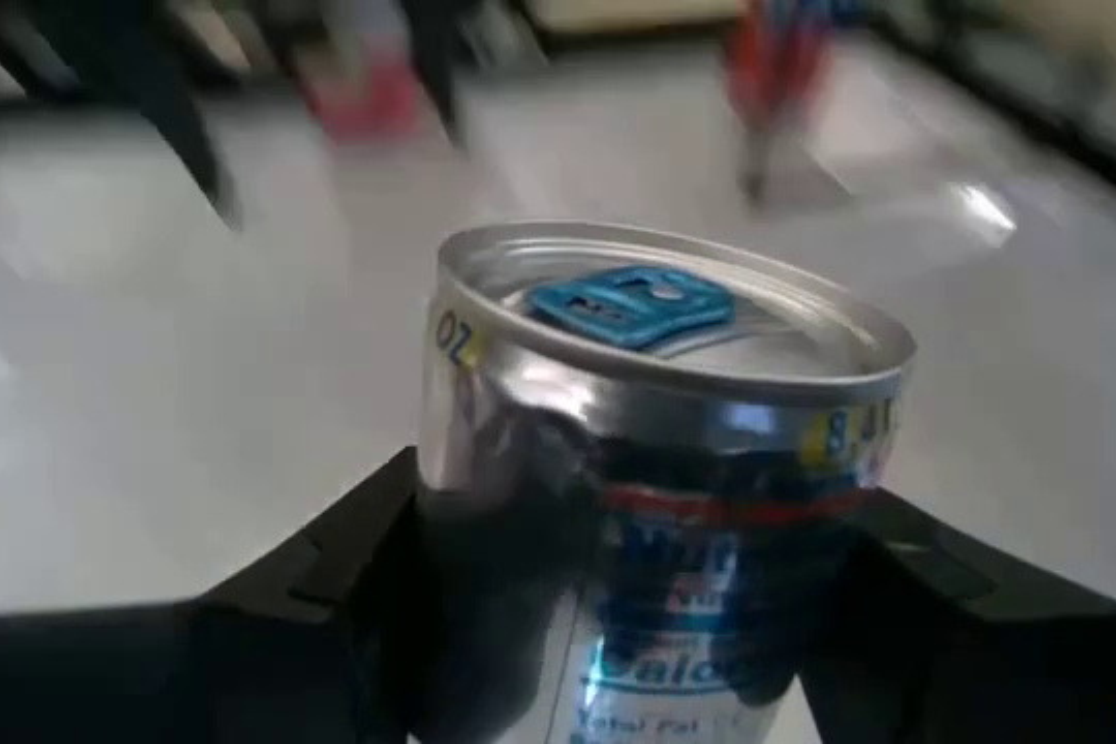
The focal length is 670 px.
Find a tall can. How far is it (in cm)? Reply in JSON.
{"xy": [664, 379], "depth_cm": 5.9}
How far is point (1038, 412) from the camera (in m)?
0.275
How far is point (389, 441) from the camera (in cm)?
26.9
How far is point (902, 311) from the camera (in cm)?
32.1
